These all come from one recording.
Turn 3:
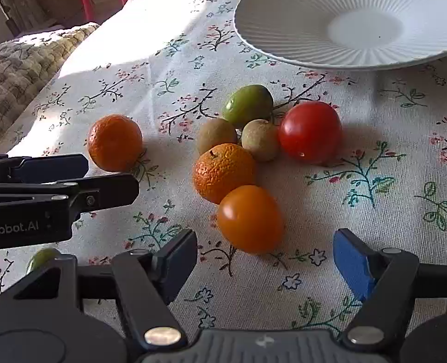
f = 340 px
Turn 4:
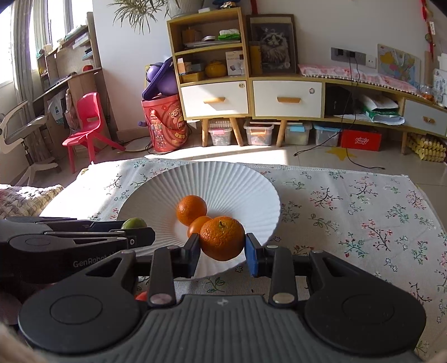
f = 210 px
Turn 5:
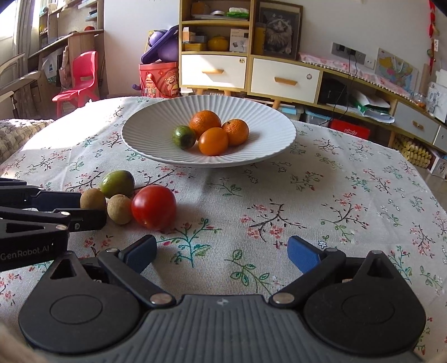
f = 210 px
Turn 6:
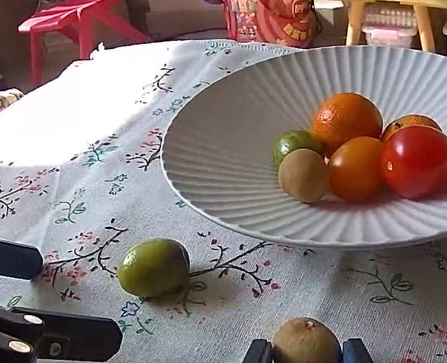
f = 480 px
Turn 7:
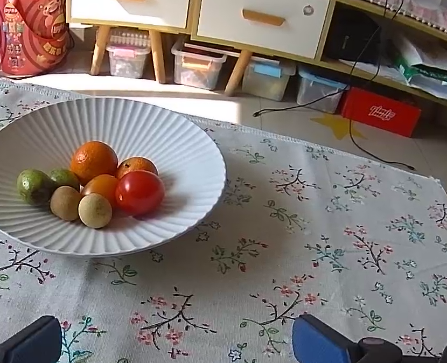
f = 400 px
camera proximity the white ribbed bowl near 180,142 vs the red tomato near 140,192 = The red tomato
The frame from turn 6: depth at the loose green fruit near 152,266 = 21 cm
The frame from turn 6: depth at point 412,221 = 19 cm
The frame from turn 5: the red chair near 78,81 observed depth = 109 cm
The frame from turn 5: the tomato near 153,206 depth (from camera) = 15 cm
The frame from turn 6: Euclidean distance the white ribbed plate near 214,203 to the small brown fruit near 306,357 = 11 cm
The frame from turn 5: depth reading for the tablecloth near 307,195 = 21 cm
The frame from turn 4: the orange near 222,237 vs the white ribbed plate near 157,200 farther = The white ribbed plate
